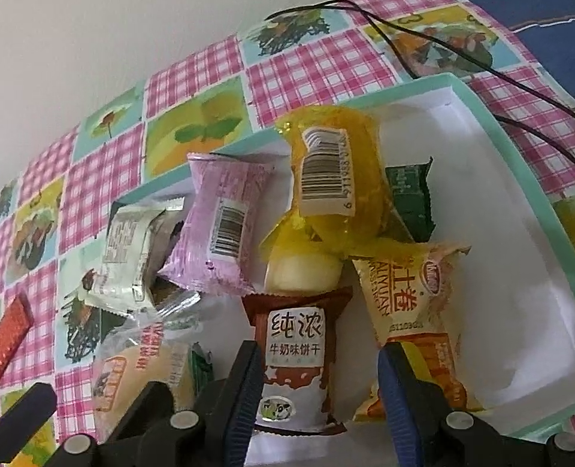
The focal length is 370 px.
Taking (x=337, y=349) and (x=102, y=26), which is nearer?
(x=337, y=349)

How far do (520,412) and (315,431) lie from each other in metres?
0.108

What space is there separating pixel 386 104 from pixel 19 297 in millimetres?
419

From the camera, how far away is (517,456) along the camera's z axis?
0.191 ft

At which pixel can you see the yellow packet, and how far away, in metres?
(333,184), 0.160 metres

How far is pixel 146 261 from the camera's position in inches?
8.86

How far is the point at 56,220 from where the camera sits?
14.21 inches

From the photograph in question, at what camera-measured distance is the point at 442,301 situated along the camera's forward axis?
0.160 meters

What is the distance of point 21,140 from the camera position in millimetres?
450

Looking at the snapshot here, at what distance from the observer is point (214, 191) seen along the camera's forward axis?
233mm

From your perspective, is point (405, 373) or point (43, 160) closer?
point (405, 373)

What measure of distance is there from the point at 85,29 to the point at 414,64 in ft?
1.280

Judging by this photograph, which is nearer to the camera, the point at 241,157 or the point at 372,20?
the point at 241,157

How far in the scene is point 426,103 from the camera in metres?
0.248

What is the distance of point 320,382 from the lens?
0.560 feet

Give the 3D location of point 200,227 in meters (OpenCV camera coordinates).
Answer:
(-0.053, -0.004, 0.222)

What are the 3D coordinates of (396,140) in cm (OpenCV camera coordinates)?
(7.7, -6.7, 25.0)

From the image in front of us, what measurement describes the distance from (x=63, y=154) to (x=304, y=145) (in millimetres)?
395
